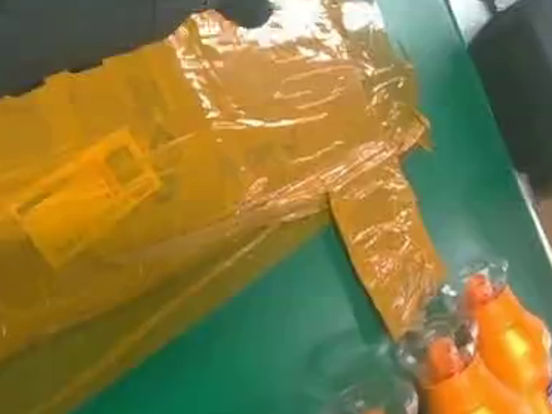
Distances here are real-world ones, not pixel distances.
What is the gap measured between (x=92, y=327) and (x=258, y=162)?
15.4 centimetres

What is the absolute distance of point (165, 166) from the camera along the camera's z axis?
34.5cm

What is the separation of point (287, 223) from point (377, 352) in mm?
120

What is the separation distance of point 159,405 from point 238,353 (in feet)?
0.19

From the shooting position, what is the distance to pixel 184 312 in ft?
1.09

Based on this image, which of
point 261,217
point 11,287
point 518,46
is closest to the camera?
point 11,287

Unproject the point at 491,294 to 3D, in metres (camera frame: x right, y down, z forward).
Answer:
(0.180, 0.073, 0.517)

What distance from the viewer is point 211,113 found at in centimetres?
38.4

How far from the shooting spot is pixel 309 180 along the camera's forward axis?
444 mm

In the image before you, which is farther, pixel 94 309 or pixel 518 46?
pixel 518 46

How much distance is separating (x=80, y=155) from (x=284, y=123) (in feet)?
0.54

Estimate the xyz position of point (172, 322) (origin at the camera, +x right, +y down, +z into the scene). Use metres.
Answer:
(-0.049, 0.056, 0.326)

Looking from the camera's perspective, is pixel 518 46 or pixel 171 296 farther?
pixel 518 46

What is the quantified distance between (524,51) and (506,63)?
0.094 ft

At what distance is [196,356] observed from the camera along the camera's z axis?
33.3 cm

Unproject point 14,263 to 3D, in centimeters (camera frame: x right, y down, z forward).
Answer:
(-10.2, 2.1, 27.1)

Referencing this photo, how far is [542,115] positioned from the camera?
80.3 centimetres

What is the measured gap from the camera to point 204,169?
0.37m

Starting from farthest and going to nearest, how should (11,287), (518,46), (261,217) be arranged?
(518,46) → (261,217) → (11,287)

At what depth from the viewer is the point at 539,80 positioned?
79.9cm

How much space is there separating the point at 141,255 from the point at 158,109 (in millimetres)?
83

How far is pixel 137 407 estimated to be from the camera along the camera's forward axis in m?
0.30
